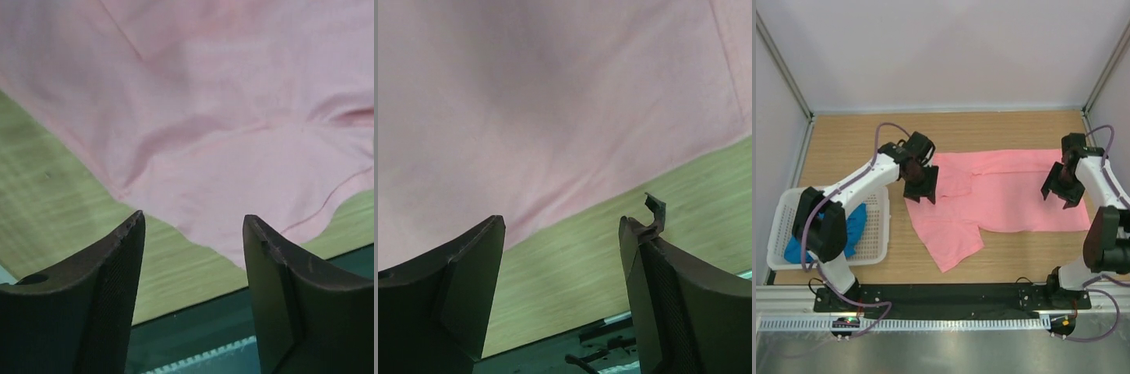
the pink shirt seen at (251, 105) depth from viewpoint (centimeters): 22.9
the pink shirt seen at (251, 105) lateral position vs fingertips (centimeters; count right as positive): 3.9
